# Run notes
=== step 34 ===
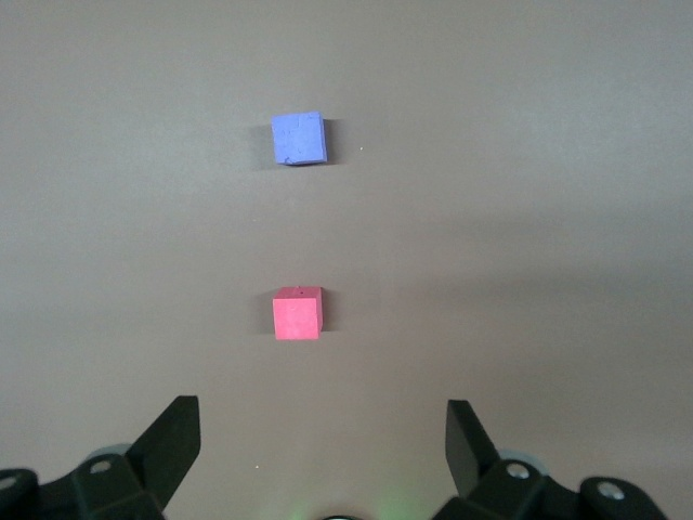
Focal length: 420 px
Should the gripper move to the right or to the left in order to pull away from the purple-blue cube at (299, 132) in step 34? right
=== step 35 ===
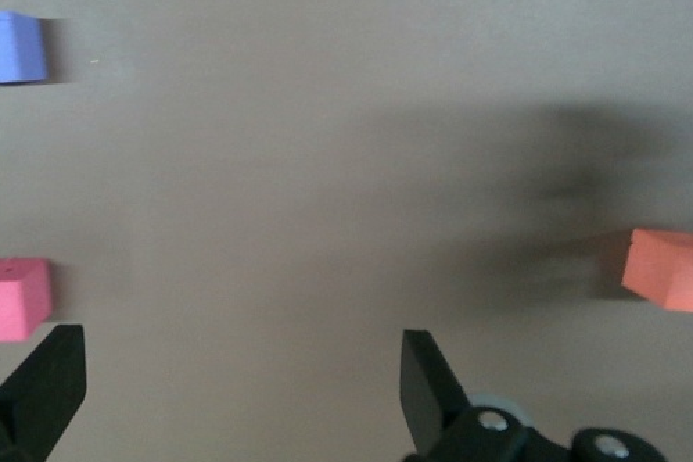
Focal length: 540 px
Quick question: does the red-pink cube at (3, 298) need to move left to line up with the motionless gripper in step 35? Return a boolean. false
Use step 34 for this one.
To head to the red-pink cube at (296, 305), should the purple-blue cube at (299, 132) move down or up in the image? down
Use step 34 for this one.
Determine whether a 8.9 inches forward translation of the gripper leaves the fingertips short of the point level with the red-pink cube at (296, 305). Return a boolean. true
